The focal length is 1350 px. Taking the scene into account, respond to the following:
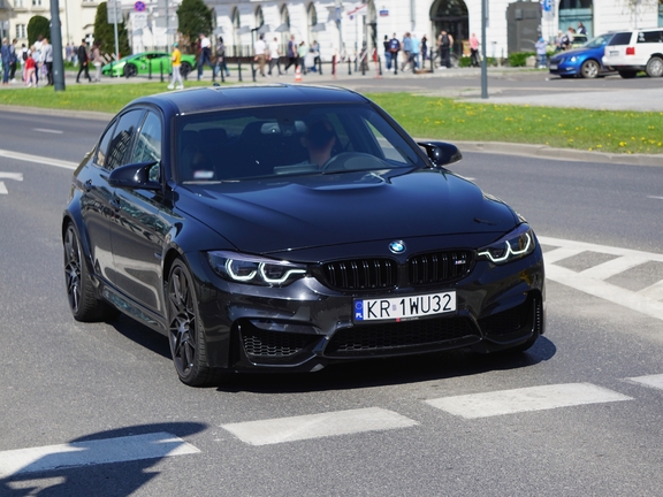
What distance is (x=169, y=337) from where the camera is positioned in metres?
6.99

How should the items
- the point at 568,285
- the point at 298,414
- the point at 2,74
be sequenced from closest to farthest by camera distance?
the point at 298,414 → the point at 568,285 → the point at 2,74

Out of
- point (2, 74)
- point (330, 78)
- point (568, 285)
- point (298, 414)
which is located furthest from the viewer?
point (2, 74)

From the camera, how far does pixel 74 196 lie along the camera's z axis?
29.6 ft

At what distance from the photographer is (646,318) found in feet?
26.8

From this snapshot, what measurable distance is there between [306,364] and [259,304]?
0.38 m

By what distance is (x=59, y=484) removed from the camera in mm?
5130

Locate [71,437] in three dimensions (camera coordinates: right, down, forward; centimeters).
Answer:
(-113, 82, 588)

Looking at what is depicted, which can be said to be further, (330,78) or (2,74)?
(2,74)

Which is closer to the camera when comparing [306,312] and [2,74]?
[306,312]

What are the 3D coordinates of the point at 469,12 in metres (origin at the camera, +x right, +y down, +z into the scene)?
(7.68, -13.21, 75.62)

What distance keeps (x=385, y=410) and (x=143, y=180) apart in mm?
2065

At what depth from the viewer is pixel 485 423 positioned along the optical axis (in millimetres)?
5804

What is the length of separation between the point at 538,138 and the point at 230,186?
16381 millimetres

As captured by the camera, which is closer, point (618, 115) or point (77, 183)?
point (77, 183)

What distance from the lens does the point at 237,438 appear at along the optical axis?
574 cm

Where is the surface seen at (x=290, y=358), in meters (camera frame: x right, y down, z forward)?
(-0.19, 0.52, 6.38)

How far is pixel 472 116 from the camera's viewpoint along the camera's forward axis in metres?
28.6

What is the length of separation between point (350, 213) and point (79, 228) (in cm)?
278

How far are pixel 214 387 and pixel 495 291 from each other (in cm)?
148

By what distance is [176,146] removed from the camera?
758 cm

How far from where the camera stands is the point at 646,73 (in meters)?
48.1

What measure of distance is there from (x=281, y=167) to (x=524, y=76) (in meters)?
46.3
